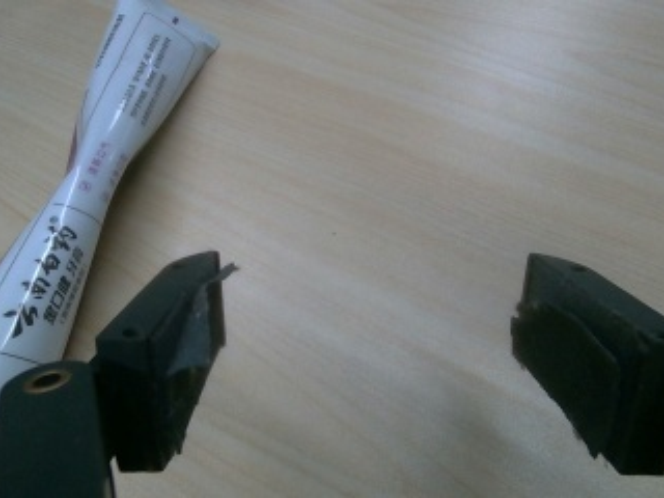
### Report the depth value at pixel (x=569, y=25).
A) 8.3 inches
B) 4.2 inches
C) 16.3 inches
A

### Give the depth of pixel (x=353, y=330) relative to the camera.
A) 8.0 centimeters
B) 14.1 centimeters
B

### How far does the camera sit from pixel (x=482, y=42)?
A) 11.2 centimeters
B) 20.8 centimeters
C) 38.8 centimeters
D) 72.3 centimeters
B

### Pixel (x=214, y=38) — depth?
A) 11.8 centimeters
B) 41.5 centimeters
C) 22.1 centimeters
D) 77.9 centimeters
C

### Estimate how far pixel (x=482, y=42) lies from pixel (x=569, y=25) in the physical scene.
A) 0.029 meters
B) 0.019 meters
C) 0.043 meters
C

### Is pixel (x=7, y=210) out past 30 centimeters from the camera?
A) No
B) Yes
A

